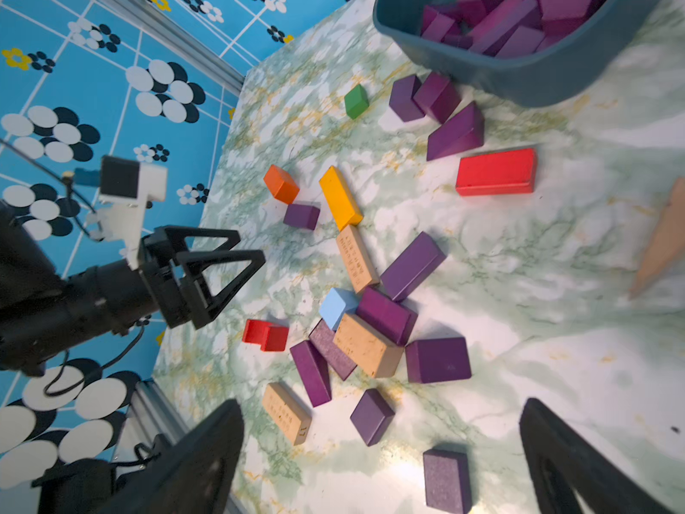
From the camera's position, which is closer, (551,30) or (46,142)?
(551,30)

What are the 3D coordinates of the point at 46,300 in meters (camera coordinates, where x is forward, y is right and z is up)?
(0.270, -0.244, -0.034)

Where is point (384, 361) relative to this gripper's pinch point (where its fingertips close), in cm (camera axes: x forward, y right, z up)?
(14.4, 2.5, -3.2)

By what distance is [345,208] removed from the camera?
0.330m

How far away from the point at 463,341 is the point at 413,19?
34.2cm

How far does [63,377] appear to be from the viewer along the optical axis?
59.5cm

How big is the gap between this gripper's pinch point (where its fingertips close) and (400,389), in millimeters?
165

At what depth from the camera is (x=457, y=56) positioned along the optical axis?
0.204m

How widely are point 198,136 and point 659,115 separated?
0.809 m

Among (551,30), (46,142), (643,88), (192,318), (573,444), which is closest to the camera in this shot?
(573,444)

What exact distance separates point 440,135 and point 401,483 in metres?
0.283

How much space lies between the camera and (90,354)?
2.014 feet

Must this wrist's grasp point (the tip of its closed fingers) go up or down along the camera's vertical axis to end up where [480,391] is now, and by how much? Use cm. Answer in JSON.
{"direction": "down", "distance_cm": 4.3}

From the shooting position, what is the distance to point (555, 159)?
0.202 metres

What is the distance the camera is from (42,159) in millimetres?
570

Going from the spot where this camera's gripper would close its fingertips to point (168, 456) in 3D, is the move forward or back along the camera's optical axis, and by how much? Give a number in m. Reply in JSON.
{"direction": "back", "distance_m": 0.021}

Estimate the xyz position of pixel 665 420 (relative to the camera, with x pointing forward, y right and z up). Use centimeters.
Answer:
(13.6, 17.3, -8.3)

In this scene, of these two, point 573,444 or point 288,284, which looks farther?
point 288,284

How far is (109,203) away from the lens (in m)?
0.290

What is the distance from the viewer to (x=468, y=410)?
0.204 meters

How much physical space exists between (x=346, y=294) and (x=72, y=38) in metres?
0.703

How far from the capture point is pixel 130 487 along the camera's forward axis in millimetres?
68

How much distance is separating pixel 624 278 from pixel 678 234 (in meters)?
0.039

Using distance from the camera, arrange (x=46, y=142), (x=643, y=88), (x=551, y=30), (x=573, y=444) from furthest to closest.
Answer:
1. (x=46, y=142)
2. (x=551, y=30)
3. (x=643, y=88)
4. (x=573, y=444)

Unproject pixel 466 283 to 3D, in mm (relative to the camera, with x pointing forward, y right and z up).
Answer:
(227, 103, -20)

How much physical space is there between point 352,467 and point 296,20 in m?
0.679

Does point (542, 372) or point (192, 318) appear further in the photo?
point (192, 318)
